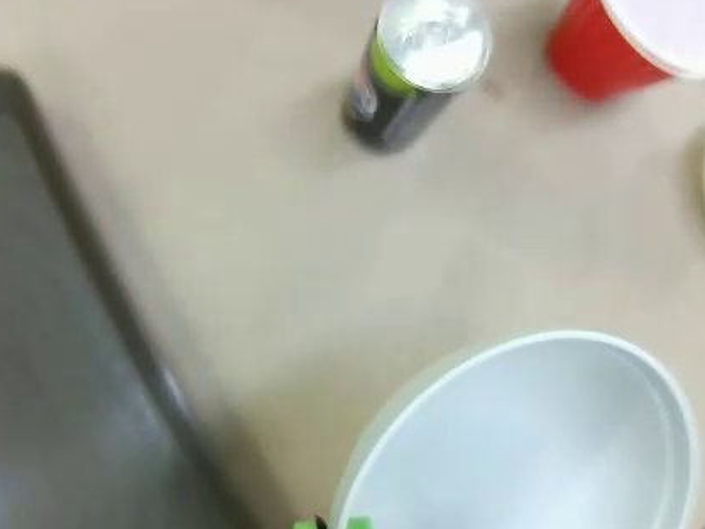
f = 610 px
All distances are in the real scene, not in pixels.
The distance of point (506, 391) from point (453, 315) is about nineteen centimetres.
Relative to the camera, point (494, 485) sits at a depth of seventeen centimetres.
As far as I can tell, point (453, 315) is thirty-five centimetres from the camera.
The estimated depth of point (327, 433) from the camera is thirty-three centimetres.
